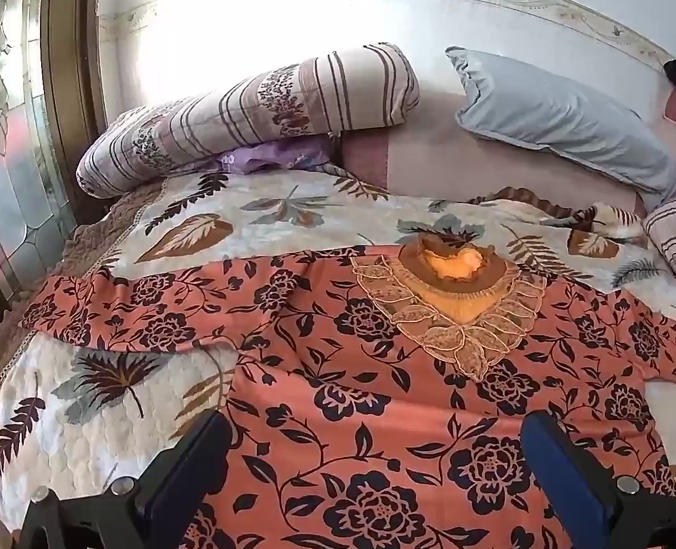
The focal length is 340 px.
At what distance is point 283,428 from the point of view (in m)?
0.27

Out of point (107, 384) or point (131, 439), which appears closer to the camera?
point (131, 439)

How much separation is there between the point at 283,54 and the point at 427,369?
922 mm

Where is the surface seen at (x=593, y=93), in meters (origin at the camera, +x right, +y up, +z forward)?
(0.610, 0.483, 0.583)

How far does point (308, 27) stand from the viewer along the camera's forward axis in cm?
76.8

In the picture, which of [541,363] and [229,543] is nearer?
[229,543]

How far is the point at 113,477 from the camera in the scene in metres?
0.22

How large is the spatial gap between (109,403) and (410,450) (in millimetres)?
306

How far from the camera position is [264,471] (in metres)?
0.24

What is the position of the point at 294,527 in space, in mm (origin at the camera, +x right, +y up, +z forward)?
(-38, -186, 202)

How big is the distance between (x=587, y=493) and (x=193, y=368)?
0.35m

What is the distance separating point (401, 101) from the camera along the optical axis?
20.46 inches

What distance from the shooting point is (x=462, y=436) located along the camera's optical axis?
0.834ft

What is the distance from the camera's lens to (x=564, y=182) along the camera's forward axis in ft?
1.99

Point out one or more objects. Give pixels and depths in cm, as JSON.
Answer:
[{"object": "leaf-print quilt", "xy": [98, 432], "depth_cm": 25.6}, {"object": "blue pillow", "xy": [558, 116], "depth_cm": 50.5}, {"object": "striped bolster", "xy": [248, 110], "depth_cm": 53.1}]

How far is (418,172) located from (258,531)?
662mm

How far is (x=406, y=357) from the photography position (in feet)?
1.15

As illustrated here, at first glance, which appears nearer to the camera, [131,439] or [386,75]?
[131,439]
